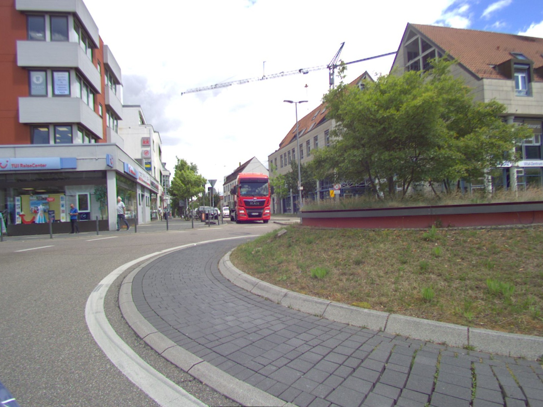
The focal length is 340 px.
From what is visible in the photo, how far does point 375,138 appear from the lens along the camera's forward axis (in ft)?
25.6

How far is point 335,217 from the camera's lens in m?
7.95

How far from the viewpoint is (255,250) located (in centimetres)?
820

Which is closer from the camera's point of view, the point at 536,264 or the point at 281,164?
the point at 536,264

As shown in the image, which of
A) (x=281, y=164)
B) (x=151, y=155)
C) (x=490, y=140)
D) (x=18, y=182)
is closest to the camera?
(x=490, y=140)

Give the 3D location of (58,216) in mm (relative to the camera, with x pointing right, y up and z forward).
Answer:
(-12671, -742, 19377)

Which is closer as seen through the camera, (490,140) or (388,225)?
(388,225)

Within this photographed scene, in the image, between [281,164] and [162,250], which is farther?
[281,164]

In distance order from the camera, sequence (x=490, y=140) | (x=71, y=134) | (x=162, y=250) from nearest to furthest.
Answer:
(x=490, y=140) < (x=162, y=250) < (x=71, y=134)

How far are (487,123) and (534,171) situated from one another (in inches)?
1087

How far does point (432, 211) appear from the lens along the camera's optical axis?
257 inches

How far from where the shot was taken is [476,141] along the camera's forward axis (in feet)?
24.3

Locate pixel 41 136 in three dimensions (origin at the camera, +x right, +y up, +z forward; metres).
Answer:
(-17.45, 4.93, 24.53)

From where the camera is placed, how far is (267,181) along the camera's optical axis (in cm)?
2556

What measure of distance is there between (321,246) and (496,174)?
14.9 ft

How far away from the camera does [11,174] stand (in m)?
18.5

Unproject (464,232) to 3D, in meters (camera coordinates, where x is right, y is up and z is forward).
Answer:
(3.29, -0.49, 6.03)

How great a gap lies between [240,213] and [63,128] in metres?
13.3

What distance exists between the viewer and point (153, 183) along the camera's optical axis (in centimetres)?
3615

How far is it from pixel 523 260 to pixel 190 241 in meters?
10.5

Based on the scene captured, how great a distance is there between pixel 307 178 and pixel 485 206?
107 feet

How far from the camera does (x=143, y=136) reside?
1647 inches

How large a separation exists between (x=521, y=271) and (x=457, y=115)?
4910mm
